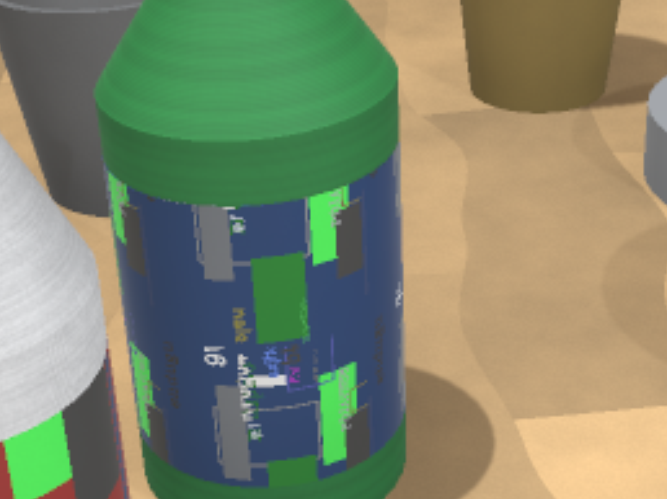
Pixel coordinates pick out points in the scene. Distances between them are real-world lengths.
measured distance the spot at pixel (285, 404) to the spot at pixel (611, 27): 26.1 centimetres.
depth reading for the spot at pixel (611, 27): 50.8 centimetres.
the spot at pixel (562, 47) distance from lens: 49.9 centimetres.
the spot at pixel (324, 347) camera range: 29.6 centimetres.
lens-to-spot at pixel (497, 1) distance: 49.4 centimetres.
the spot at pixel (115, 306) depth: 40.8 centimetres.
